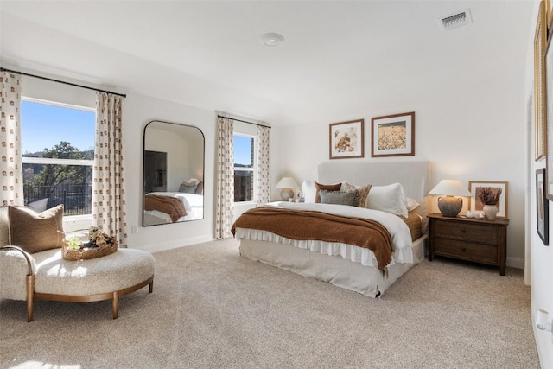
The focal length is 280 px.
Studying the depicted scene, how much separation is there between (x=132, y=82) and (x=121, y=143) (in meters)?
0.85

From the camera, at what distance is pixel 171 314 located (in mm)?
2248

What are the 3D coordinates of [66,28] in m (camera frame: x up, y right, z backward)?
(1.55, -2.09, -2.79)

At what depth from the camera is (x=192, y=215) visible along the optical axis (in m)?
4.71

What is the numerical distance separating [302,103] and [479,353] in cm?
462

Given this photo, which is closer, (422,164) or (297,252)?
(297,252)

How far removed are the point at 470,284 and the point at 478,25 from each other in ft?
8.62

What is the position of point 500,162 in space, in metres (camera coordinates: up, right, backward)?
(0.28, 2.90, -3.61)

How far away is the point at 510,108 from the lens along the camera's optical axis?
3543 millimetres

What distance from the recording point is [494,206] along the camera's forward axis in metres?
3.42

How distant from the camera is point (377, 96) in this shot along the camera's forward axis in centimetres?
465

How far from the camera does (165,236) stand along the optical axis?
173 inches

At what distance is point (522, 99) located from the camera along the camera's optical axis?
346 cm

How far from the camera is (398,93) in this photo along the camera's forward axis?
14.6 ft

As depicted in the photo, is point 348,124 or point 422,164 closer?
point 422,164

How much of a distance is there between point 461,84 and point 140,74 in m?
4.38

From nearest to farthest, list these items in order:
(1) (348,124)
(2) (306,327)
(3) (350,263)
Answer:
(2) (306,327) → (3) (350,263) → (1) (348,124)

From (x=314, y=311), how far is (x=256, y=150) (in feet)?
13.1

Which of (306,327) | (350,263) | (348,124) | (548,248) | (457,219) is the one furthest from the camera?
(348,124)

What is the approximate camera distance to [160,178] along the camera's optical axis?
428cm

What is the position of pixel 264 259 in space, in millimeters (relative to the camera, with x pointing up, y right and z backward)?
(-972, -151, -3605)

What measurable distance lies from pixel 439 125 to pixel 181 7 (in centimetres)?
371
